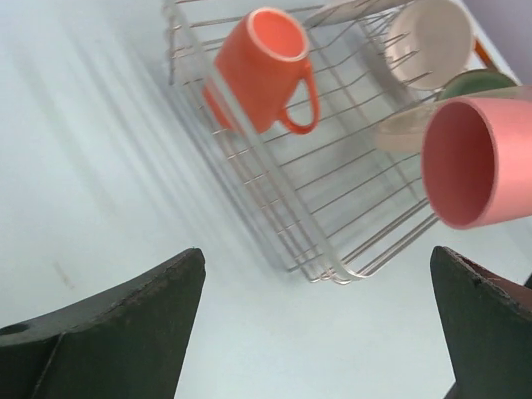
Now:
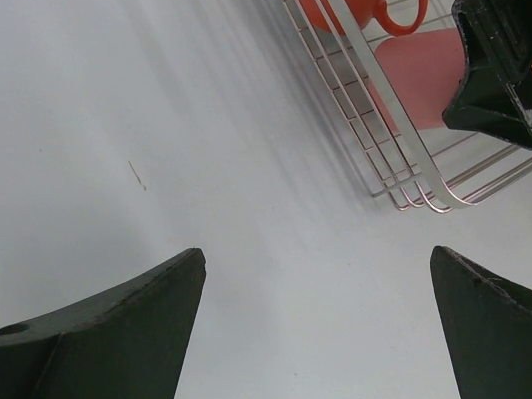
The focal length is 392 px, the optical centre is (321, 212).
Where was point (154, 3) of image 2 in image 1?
[79, 116]
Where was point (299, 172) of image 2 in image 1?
[220, 256]
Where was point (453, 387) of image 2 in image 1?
out of view
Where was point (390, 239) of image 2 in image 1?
[306, 308]
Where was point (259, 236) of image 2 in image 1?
hidden
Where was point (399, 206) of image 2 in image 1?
[311, 279]
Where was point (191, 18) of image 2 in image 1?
[115, 128]
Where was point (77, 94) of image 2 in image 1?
[3, 203]
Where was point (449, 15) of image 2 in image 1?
[343, 111]
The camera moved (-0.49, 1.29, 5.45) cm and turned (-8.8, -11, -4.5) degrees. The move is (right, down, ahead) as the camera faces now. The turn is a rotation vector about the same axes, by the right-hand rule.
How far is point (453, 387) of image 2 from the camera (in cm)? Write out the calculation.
In image 1: out of view, so can't triangulate
Estimated depth: about 33.7 cm
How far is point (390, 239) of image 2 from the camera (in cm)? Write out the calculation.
In image 1: (306, 308)
Lens distortion: small
With the camera's turn undone = (306, 308) rotated by (8.8, 11, 4.5) degrees = (376, 248)
Disparity in x = 376 - 390 = -14 px
Pixels from centre = 376 - 321 = 55 px
Depth = (focal length * move right - pixels from centre * move ahead) / disparity = (392 * (-0.49) - 55 * 5.45) / (-14) = (-192.08 - 299.75) / (-14) = -491.83 / (-14) = 35.1 cm
